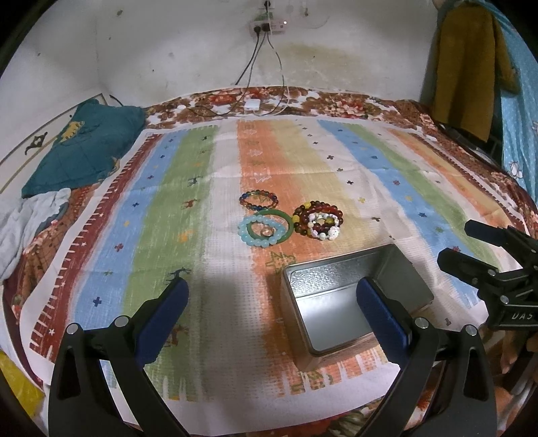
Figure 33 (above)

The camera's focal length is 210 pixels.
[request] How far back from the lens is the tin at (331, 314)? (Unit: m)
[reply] ~0.217 metres
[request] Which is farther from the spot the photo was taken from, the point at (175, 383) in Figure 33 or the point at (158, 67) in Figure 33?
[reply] the point at (158, 67) in Figure 33
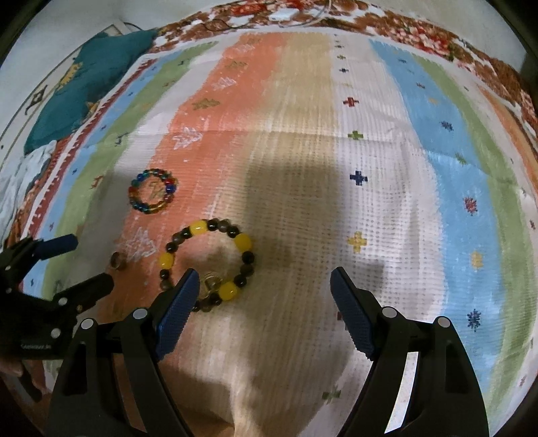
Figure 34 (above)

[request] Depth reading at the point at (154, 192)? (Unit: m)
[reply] ~0.193 metres
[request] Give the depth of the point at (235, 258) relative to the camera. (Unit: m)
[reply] ~0.155 metres
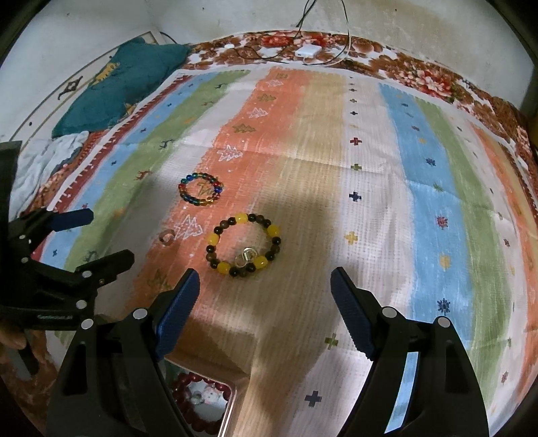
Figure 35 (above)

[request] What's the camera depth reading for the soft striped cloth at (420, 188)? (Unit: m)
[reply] ~0.240 metres
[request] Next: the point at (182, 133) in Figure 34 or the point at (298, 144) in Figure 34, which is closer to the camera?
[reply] the point at (298, 144) in Figure 34
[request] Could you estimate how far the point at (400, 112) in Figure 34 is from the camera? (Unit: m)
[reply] ~0.197 metres
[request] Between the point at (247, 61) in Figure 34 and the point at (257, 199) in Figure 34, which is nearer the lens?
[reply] the point at (257, 199) in Figure 34
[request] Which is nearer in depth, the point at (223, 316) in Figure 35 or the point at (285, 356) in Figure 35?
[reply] the point at (285, 356) in Figure 35
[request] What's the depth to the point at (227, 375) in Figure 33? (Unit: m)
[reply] ~0.164 metres
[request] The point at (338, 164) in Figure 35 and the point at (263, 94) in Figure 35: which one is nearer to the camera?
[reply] the point at (338, 164) in Figure 35
